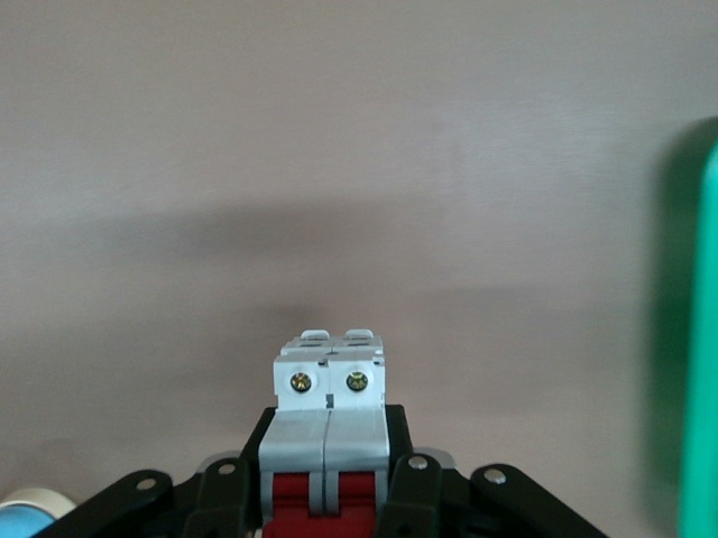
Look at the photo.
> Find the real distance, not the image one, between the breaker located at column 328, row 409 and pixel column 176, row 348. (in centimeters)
~16.4 centimeters
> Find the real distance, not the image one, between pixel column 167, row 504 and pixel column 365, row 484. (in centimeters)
~5.1 centimeters
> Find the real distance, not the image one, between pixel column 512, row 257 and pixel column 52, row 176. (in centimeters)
~27.2 centimeters
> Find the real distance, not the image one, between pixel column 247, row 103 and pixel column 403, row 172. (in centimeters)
~9.4 centimeters
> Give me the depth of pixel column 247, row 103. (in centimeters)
~24.0 centimeters
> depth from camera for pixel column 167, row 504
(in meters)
~0.107 meters
